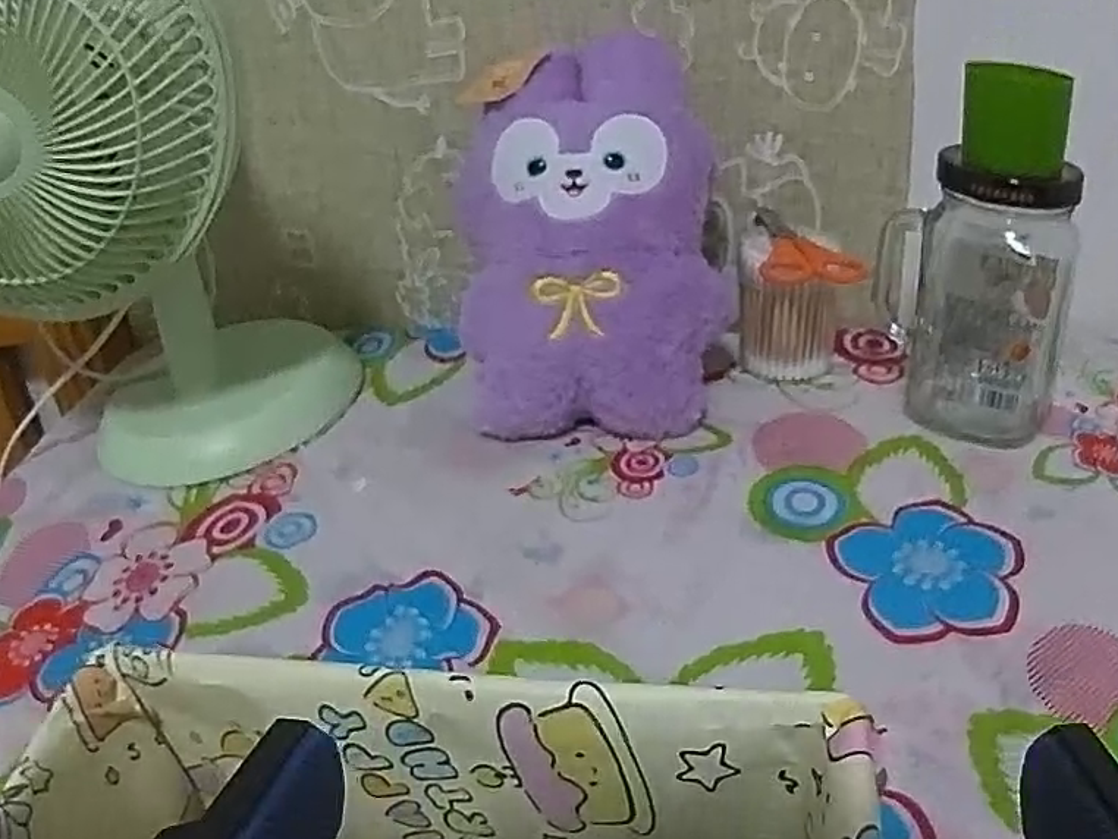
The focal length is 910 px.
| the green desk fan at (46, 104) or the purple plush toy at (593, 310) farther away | purple plush toy |
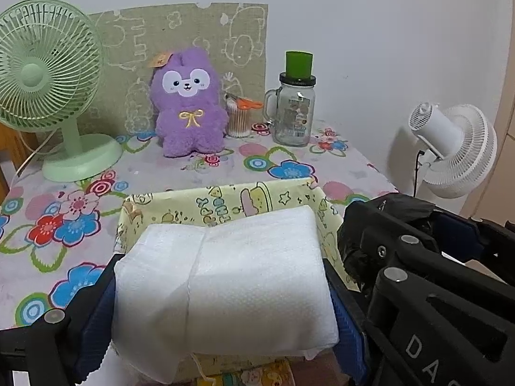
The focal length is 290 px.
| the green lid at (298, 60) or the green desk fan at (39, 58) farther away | green lid |
